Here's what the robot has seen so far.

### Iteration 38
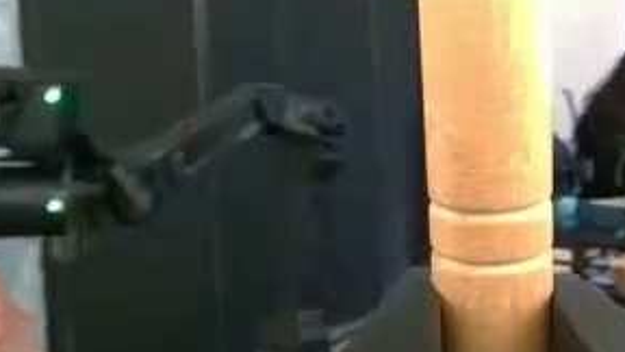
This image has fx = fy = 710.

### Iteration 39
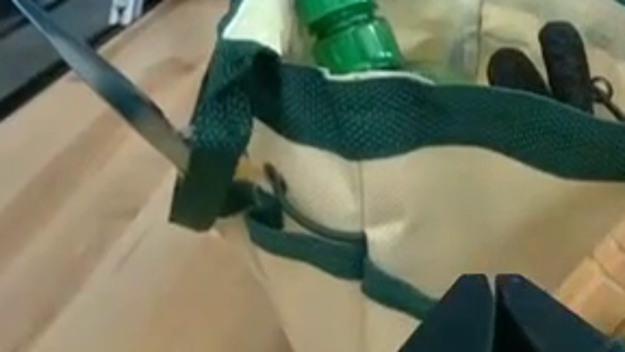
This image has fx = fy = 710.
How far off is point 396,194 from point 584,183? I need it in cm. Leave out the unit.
4.6
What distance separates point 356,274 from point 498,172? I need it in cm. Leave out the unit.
4.7
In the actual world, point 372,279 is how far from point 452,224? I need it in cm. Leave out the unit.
2.6
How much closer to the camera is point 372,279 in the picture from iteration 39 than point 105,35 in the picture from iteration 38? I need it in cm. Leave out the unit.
195.4
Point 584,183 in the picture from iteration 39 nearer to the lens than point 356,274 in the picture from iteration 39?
yes
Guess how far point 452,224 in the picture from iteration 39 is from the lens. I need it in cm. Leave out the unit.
17.4
